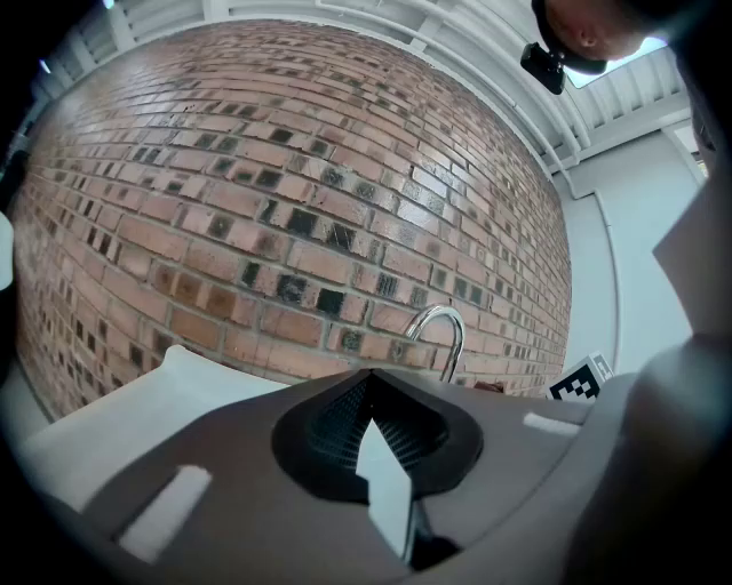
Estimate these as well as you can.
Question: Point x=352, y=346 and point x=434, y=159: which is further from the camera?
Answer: point x=434, y=159

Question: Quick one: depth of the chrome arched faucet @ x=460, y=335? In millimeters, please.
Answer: roughly 302 millimeters

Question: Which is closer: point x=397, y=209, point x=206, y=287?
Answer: point x=206, y=287

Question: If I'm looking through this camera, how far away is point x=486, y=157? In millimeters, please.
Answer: roughly 510 millimeters

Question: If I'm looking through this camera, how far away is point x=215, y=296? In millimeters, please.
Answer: roughly 242 millimeters

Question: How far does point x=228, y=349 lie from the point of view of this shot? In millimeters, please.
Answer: roughly 245 millimeters

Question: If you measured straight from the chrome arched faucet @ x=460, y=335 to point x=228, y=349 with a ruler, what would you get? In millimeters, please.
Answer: roughly 424 millimeters

